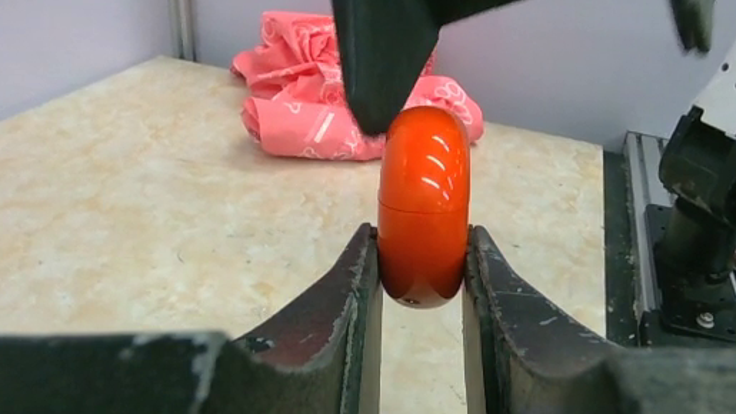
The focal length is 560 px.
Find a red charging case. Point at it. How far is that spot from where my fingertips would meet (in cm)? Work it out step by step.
Where the fingertips would meet: pixel (425, 238), depth ≈ 14.9 cm
Red charging case: pixel (423, 202), depth ≈ 11.5 cm
Forward = object depth - fingertip depth = 11.5 - 14.9 = -3.4 cm
Right of the fingertips ≈ -0.1 cm
Down from the fingertips ≈ -1.2 cm
Total distance = sqrt(forward^2 + right^2 + down^2) = sqrt((-3.4)^2 + (-0.1)^2 + (-1.2)^2) = 3.6 cm
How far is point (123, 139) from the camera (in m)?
0.650
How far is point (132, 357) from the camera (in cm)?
3.4
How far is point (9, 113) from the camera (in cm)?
67.1
